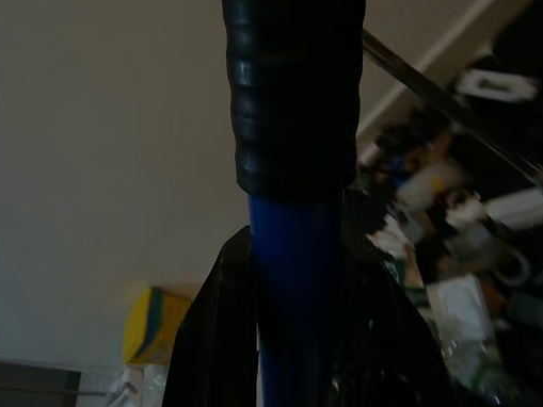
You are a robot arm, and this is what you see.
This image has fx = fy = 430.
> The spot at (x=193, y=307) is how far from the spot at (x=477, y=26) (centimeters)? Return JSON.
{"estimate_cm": 91.6}
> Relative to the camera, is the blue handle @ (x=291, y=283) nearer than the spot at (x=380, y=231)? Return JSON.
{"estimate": true}
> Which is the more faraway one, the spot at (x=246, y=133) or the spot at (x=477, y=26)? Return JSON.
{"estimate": "spot at (x=477, y=26)"}
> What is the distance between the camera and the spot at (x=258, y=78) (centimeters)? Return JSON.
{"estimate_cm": 6.6}
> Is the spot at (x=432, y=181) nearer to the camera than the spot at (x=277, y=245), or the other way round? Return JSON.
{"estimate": "spot at (x=277, y=245)"}
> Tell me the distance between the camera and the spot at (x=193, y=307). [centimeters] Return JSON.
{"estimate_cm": 7.8}
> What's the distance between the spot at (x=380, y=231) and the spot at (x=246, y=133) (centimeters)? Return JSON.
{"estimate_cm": 82.7}
